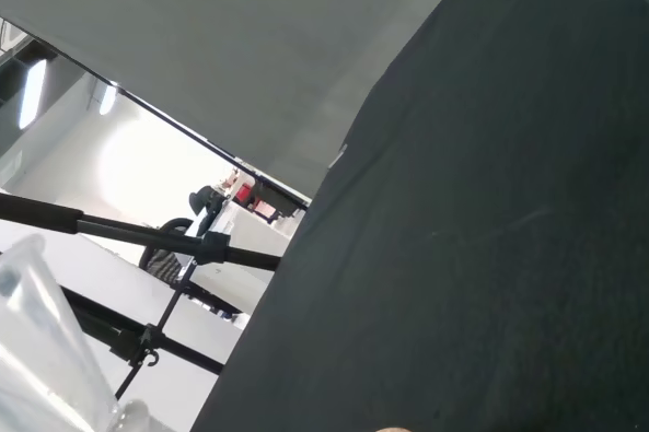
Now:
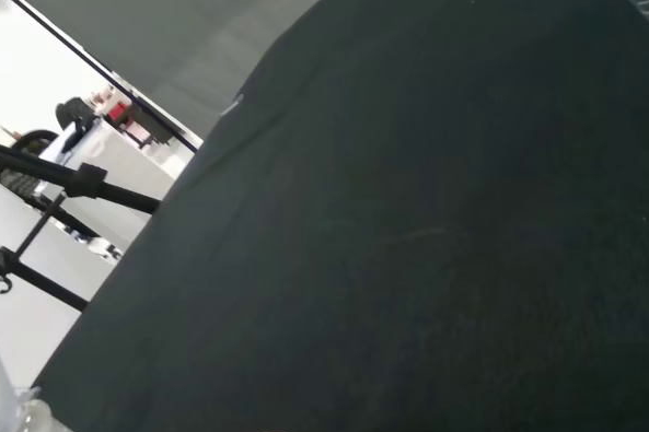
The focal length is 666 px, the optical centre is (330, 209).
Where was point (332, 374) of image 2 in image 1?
[448, 376]
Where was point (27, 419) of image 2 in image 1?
[123, 415]
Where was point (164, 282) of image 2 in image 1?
[288, 327]
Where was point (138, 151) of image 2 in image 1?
[266, 226]
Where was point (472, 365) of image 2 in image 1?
[592, 334]
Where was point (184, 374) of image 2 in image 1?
[310, 407]
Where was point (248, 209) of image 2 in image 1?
[358, 241]
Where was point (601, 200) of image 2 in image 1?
out of view
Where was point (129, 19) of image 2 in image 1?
[241, 101]
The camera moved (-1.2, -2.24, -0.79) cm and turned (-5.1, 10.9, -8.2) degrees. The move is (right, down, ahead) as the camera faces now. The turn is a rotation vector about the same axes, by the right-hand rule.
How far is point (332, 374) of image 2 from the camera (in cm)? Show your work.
Same point in image 1: (448, 376)
Lens distortion: small
Corrected for the turn = (448, 376) rotated by (5.1, -10.9, 8.2) degrees = (299, 318)
Parallax in y = 318 - 374 = -56 px
Pixels from centre = 318 - 209 = 109 px
Depth = (focal length · move down - pixels from centre · move ahead) / parallax = (666 · (-2.24) - 109 · (-0.79)) / (-56) = (-1491.84 - (-86.11)) / (-56) = -1405.73 / (-56) = 25.1 cm
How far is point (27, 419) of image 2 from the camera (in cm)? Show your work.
Same point in image 1: (123, 415)
Lens distortion: small
Corrected for the turn = (123, 415) rotated by (5.1, -10.9, 8.2) degrees = (-45, 324)
Parallax in y = 324 - 419 = -95 px
Pixels from centre = 324 - 209 = 115 px
Depth = (focal length · move down - pixels from centre · move ahead) / parallax = (666 · (-2.24) - 115 · (-0.79)) / (-95) = (-1491.84 - (-90.85)) / (-95) = -1400.99 / (-95) = 14.7 cm
